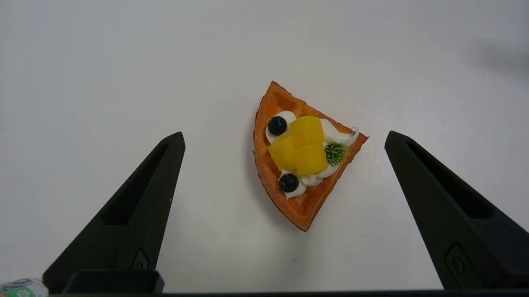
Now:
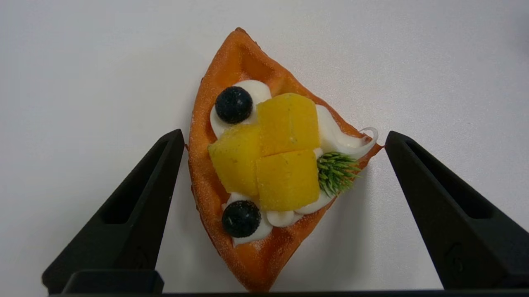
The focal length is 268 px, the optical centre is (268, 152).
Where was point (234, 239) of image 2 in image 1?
[286, 194]
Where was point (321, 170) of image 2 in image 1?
[327, 152]
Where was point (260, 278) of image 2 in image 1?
[303, 216]
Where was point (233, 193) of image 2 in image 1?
[282, 170]
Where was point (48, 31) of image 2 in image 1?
[168, 100]
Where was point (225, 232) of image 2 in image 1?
[281, 191]
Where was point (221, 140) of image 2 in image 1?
[273, 144]
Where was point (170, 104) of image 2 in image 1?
[239, 130]
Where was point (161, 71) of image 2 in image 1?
[231, 112]
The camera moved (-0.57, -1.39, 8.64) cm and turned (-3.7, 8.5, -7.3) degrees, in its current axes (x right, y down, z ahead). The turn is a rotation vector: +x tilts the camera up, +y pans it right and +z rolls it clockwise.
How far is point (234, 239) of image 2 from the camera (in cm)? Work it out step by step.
Match in image 1: (286, 194)
Lens distortion: small
Without the rotation = (286, 194) rotated by (3.7, -8.5, 7.3) degrees = (242, 176)
Shift in y = 176 − 239 = -63 px
Pixels from centre = 176 − 152 = 24 px
Depth = (focal length × move down − pixels from centre × move ahead) ÷ shift = (268 × (-1.39) − 24 × 8.64) ÷ (-63) = (-372.52 − 207.36) ÷ (-63) = -579.88 ÷ (-63) = 9.2 cm
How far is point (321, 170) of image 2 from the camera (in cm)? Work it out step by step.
Match in image 1: (327, 152)
Lens distortion: small
Without the rotation = (327, 152) rotated by (3.7, -8.5, 7.3) degrees = (287, 140)
Shift in x = 287 − 321 = -34 px
Pixels from centre = 287 − 268 = 19 px
Depth = (focal length × move right − pixels from centre × move ahead) ÷ shift = (268 × (-0.57) − 19 × 8.64) ÷ (-34) = (-152.76 − 164.16) ÷ (-34) = -316.92 ÷ (-34) = 9.3 cm
